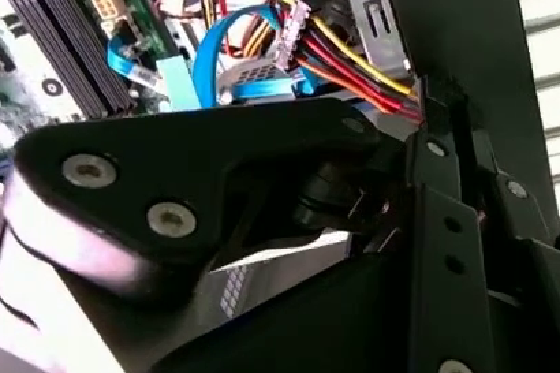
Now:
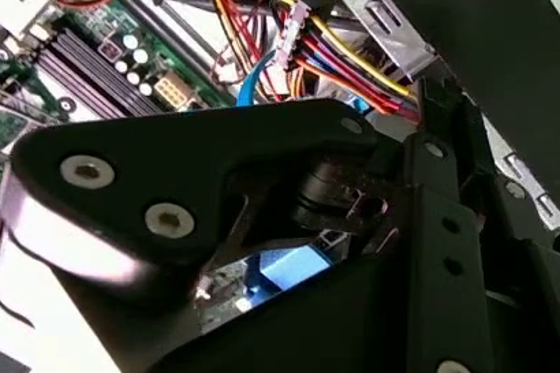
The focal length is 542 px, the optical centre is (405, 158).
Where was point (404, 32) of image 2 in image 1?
[391, 41]
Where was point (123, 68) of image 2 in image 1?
out of view
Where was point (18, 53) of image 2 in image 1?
out of view
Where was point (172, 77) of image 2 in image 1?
out of view
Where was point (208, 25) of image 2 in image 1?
out of view
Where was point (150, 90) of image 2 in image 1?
out of view
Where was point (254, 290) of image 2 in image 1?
hidden
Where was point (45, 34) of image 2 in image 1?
out of view
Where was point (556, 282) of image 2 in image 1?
on the gripper
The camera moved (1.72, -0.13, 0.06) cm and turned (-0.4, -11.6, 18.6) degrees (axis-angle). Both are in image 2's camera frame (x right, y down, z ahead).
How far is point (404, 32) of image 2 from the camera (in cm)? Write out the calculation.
Same point in image 1: (391, 41)
Lens distortion: small
With the camera's turn undone = (391, 41) rotated by (0.4, 11.6, -18.6) degrees = (462, 29)
Parallax in x = 462 - 404 = 58 px
Pixels from centre = 462 - 405 = 57 px
Depth = (focal length · move right - pixels from centre · move ahead) / parallax = (542 · 1.72 - 57 · 0.06) / 58 = (932.24 - 3.42) / 58 = 928.82 / 58 = 16.0 cm
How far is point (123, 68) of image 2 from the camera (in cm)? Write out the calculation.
Same point in image 1: out of view, so can't triangulate
Estimated depth ≈ 31.8 cm
